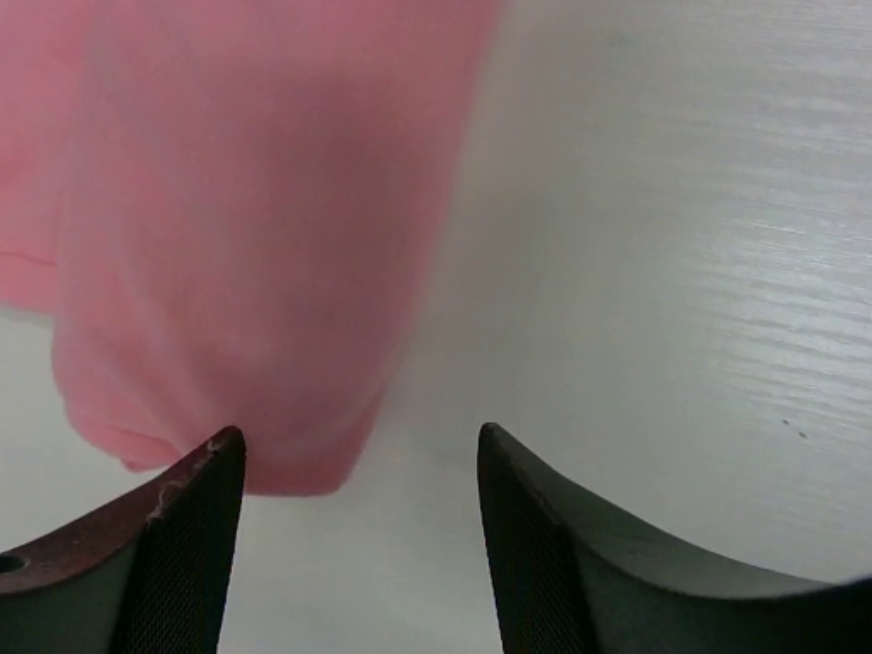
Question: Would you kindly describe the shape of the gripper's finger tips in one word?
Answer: Pointed

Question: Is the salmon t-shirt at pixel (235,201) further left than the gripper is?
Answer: Yes.

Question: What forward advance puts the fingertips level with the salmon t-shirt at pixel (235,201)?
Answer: Around 30 mm forward.

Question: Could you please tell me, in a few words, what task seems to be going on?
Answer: Handling or folding pink fabric

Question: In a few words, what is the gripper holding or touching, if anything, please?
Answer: Nothing clearly held; its jaws are open

